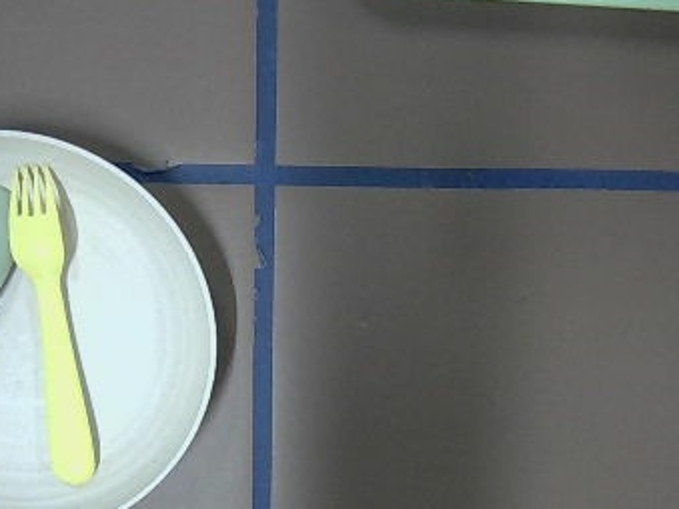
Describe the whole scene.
A round pale dish with a piece of cutlery in it sits at the left on a grey-brown surface. Strips of blue tape cross on the surface and divide it into sections. Much of the right side is empty, and the edge of a light green object shows at the top.

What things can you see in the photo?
There is a round white dish, a yellow fork, strips of blue tape, and parts of two green objects at the edges.

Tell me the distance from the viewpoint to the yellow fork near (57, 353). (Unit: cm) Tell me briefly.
Its depth is about 45.9 centimeters.

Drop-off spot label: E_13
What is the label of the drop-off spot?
The drop-off spot is labelled E_13.

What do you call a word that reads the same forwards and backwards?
It is called a palindrome.

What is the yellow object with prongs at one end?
It is a fork.

